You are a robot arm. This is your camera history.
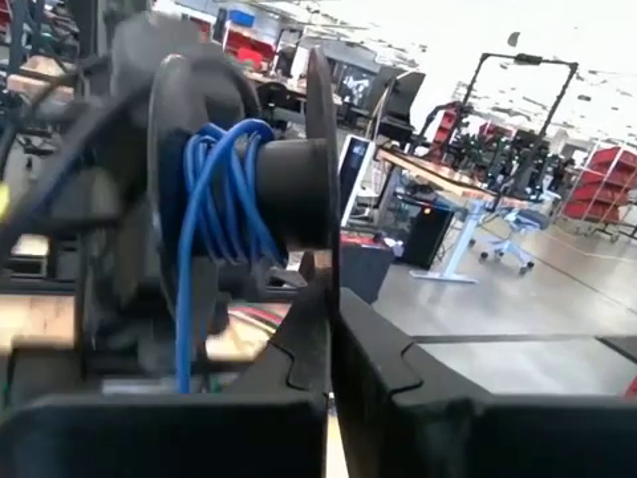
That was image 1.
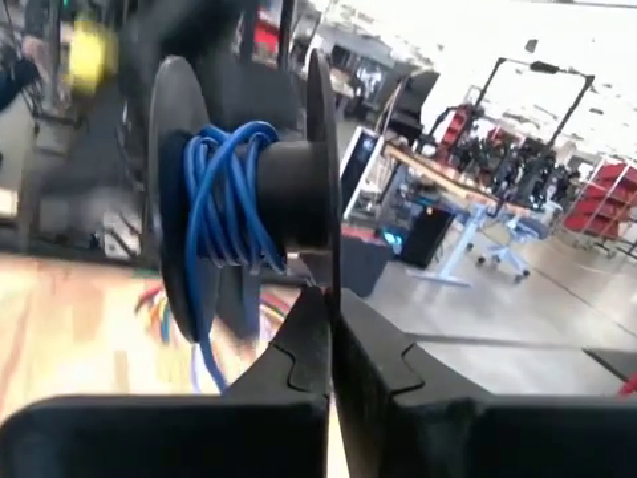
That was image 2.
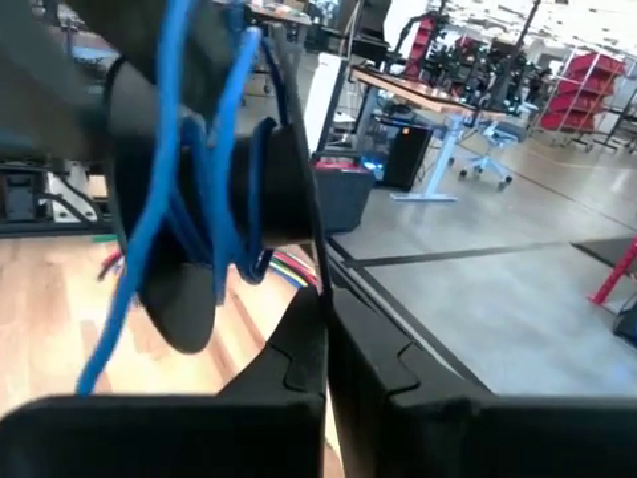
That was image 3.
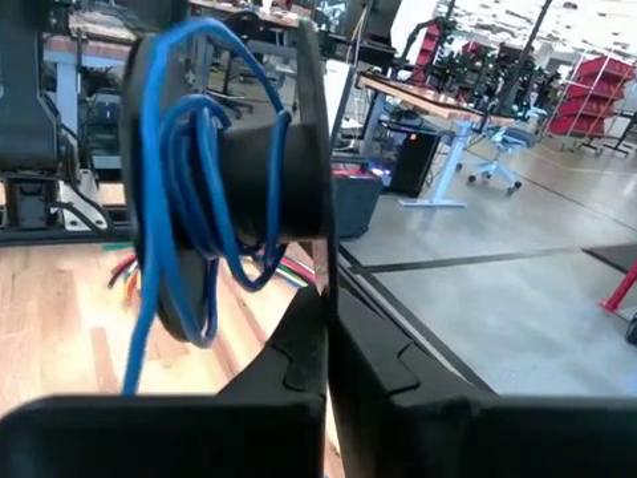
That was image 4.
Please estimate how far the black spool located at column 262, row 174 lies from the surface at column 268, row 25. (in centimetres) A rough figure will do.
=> 498 cm
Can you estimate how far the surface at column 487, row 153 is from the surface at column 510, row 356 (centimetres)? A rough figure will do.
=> 349 cm
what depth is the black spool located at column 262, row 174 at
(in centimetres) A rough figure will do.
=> 11 cm
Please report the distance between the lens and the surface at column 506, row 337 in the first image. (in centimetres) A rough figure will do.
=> 289 cm
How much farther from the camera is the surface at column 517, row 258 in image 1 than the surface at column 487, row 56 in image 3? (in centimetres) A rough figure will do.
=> 118 cm
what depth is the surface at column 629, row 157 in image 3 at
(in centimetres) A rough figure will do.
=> 541 cm
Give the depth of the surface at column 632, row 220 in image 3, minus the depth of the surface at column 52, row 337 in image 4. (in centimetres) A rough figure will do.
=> 397 cm
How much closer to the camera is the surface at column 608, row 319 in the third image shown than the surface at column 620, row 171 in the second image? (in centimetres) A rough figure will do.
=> 260 cm
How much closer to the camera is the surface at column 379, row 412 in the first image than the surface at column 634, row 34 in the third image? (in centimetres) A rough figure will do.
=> 473 cm
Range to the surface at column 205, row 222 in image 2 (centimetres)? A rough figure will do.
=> 11 cm
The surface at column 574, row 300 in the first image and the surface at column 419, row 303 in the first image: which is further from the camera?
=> the surface at column 574, row 300 in the first image
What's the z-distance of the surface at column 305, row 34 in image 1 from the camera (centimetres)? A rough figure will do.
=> 485 cm
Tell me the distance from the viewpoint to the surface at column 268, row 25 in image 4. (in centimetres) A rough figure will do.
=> 451 cm
